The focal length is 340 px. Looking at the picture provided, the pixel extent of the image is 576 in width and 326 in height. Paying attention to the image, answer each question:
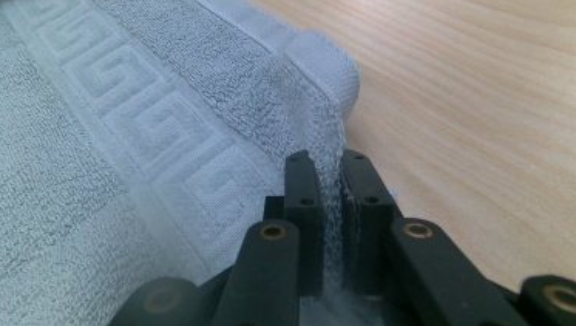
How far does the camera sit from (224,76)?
0.520ft

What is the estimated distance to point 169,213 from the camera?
0.377ft

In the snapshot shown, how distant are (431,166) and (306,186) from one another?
0.202 feet

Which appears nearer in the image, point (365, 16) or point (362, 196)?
point (362, 196)

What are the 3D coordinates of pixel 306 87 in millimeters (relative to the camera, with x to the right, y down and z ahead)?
(7, -27, 117)

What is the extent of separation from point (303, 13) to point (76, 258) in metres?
0.151

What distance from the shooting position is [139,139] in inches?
5.69

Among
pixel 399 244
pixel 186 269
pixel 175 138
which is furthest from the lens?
pixel 175 138

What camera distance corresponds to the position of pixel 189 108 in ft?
0.499

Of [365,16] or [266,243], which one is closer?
[266,243]

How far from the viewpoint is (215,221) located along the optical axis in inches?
4.32

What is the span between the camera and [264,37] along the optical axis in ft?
0.545

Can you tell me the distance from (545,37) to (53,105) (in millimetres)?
230

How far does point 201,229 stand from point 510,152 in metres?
0.111

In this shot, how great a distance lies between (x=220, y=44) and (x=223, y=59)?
11mm

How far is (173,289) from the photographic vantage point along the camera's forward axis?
0.059 meters

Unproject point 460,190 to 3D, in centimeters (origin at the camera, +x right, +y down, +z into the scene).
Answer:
(6.0, 1.0, 11.5)

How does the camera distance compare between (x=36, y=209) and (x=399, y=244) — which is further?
(x=36, y=209)

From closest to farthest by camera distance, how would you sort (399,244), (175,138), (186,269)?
(399,244)
(186,269)
(175,138)

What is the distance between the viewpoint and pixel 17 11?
8.26 inches

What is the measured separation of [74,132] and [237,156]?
8.5 cm

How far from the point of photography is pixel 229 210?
0.366ft

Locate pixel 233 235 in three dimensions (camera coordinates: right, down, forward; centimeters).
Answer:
(-1.7, 2.3, 10.6)
